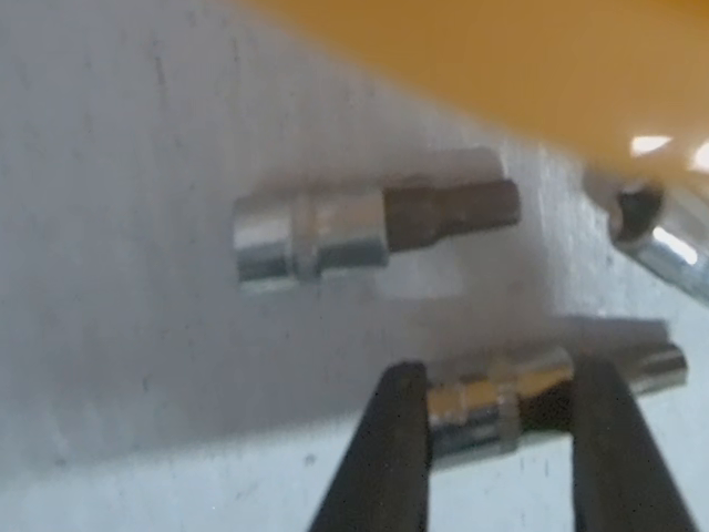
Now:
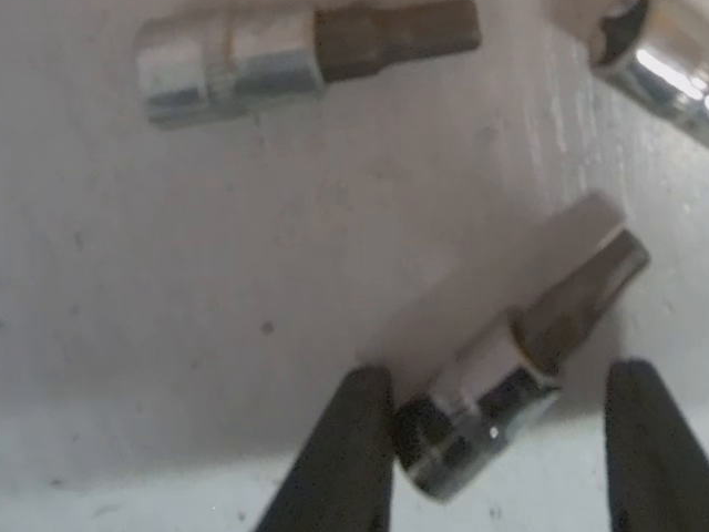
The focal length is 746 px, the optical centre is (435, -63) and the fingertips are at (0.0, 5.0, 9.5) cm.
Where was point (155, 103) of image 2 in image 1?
[246, 268]
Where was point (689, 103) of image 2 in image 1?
[694, 273]
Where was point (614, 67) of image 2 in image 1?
[633, 243]
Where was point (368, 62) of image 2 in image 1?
[427, 237]
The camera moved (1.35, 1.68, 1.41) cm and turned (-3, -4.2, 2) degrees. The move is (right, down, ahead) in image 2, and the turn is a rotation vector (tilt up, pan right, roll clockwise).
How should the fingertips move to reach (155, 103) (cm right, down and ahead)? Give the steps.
Same point in image 1: (246, 268)
Lens distortion: small
Without the rotation = (246, 268) rotated by (3, 4.2, -2) degrees = (317, 223)
Disparity in x = 317 - 155 = 162 px
Pixels from centre = 317 - 435 = -118 px
Depth = (focal length · move right - pixels from centre · move ahead) / disparity = (746 · 1.35 - (-118) · 1.41) / 162 = (1007.1 - (-166.38)) / 162 = 1173.48 / 162 = 7.2 cm
Right of the camera = (x - centre x) · depth / focal length = (155 - 435) · 7.2 / 746 = -2.7 cm
Down from the camera = (y - centre y) · depth / focal length = (103 - (-63)) · 7.2 / 746 = 1.6 cm
From the fingertips = (right, down, depth) - fingertips = (-2.7, 1.6, 7.2) - (0.0, 5.0, 9.5) = (-2.7, -3.4, -2.3) cm
Is that point where the fingertips would close? no
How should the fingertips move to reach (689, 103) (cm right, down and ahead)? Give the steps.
Same point in image 1: (694, 273)
Lens distortion: small, but non-square pixels can throw off triangulation
Depth ≈ 8.0 cm
Right of the camera ≈ 2.7 cm
Down from the camera ≈ 1.6 cm
From the fingertips = (right, down, depth) - fingertips = (2.7, 1.6, 8.0) - (0.0, 5.0, 9.5) = (2.7, -3.4, -1.5) cm
Is that point where the fingertips would close? no
